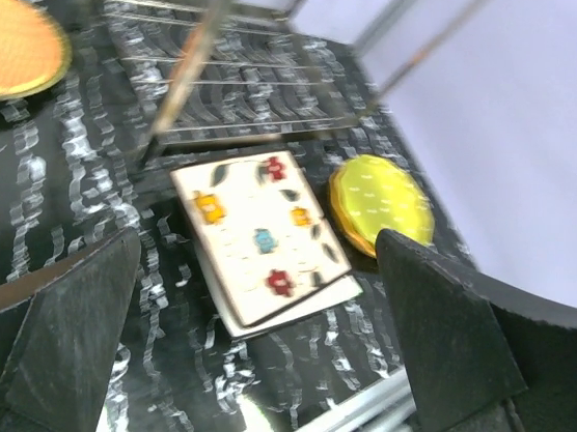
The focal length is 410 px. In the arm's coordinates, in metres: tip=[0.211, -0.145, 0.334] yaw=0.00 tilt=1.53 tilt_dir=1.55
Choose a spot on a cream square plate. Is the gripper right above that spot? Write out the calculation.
Cream square plate: at (263, 230)
Spot straight below the gripper: (85, 390)
Offset right in the image: about 0.162 m
Offset up in the image: about 0.202 m
Image right, in the arm's axes = (cos(yaw), sin(yaw)) = (cos(0.00), sin(0.00)) = (1.000, 0.000)
Image up, in the arm's axes = (-sin(yaw), cos(yaw)) = (0.000, 1.000)
Move = offset right * image right + offset up * image up = 0.162 * (1.000, 0.000) + 0.202 * (0.000, 1.000) = (0.162, 0.202) m
New position = tip + move = (0.211, -0.145) + (0.162, 0.202) = (0.373, 0.057) m
Distance to move = sqrt(0.162^2 + 0.202^2) = 0.259 m
Lined up (within 0.02 m)? 0.259 >= 0.02, so no
